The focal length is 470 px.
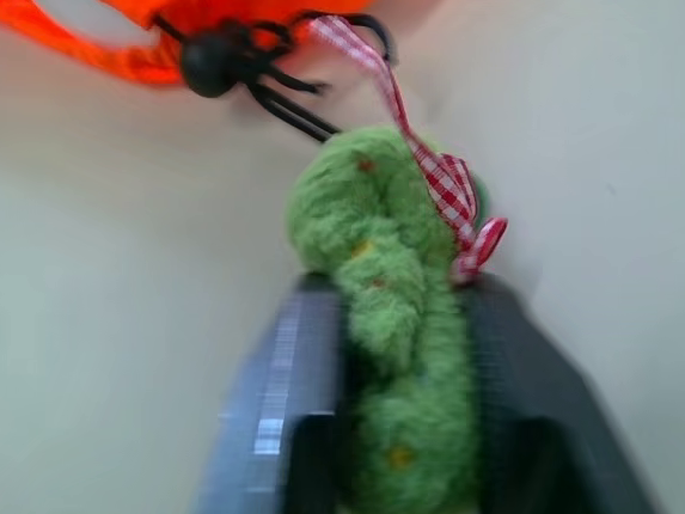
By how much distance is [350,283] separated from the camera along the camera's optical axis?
0.08 m

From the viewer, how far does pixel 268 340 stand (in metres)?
0.07

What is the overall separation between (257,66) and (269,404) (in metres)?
0.09

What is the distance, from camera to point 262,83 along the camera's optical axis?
12.0cm

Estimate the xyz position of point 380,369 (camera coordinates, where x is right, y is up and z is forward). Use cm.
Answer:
(0.6, -1.7, 7.0)

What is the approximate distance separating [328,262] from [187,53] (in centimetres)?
6.7

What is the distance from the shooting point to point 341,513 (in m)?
0.07

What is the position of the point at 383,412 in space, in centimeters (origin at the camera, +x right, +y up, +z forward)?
(0.6, -2.2, 6.7)

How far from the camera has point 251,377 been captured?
65 millimetres

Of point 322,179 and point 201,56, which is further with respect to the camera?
point 201,56

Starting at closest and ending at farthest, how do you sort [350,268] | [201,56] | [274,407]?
[274,407] → [350,268] → [201,56]

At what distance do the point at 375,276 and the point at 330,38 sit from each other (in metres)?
0.06

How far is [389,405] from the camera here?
68 mm

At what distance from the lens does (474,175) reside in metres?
0.11

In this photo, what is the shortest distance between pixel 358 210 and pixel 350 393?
3.3 centimetres

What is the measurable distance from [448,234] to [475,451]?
0.04 metres

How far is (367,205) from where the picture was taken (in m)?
0.09

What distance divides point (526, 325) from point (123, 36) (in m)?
0.12

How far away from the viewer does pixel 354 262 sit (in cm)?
8.2

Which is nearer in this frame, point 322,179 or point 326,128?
point 322,179

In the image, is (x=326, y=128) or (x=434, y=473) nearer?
(x=434, y=473)

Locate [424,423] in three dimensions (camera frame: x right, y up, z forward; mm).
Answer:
(12, -23, 66)

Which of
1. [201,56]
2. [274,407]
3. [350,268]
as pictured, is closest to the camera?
[274,407]
